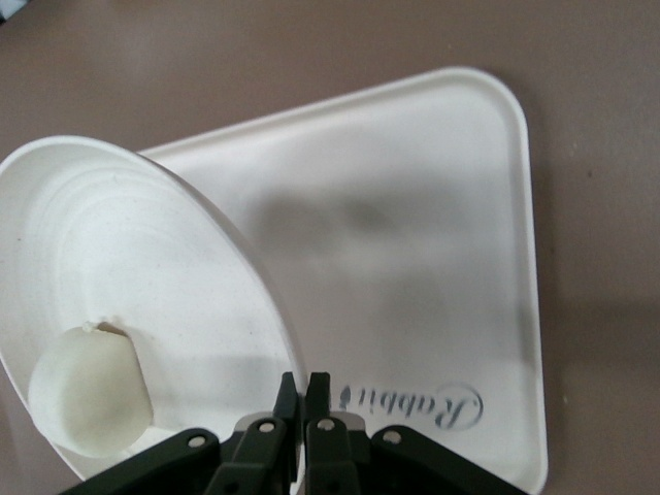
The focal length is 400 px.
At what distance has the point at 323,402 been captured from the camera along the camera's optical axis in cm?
13.5

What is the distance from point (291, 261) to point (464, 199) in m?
0.11

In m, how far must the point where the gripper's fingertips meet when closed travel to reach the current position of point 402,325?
0.08

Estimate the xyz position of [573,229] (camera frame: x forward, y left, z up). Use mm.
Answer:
(178, -108, 9)

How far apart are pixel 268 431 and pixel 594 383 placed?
157mm

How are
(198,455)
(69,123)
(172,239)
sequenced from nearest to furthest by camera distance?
(198,455), (172,239), (69,123)

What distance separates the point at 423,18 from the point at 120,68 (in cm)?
23.6

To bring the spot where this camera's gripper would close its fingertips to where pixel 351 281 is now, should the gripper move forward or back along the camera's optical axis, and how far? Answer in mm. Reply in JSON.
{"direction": "forward", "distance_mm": 70}

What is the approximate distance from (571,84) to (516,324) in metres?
0.11

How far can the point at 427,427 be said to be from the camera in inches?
8.90

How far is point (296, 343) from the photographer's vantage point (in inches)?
5.83

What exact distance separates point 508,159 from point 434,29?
0.240ft

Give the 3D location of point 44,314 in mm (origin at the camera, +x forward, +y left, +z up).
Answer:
(197, 144, -32)

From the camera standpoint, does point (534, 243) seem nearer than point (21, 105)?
Yes

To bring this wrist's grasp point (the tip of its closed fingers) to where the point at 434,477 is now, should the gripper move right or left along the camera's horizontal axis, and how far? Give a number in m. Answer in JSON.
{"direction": "right", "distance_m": 0.035}

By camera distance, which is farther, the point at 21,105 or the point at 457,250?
the point at 21,105

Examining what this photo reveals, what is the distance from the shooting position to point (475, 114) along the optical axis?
7.34 inches

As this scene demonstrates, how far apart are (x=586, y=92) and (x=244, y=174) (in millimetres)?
188

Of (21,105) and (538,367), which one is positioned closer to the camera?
(538,367)

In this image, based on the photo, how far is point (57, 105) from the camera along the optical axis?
0.35 m

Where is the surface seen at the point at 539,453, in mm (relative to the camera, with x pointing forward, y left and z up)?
(195, -102, -101)

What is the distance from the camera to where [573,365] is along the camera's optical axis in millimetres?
187

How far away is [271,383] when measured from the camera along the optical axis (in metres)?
0.17

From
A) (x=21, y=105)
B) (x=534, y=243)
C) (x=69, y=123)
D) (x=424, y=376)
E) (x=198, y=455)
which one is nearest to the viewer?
(x=198, y=455)

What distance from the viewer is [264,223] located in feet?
0.84

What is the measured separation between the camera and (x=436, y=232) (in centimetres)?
20.5

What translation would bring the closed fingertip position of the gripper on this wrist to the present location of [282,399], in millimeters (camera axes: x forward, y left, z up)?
(-26, 7, 8)
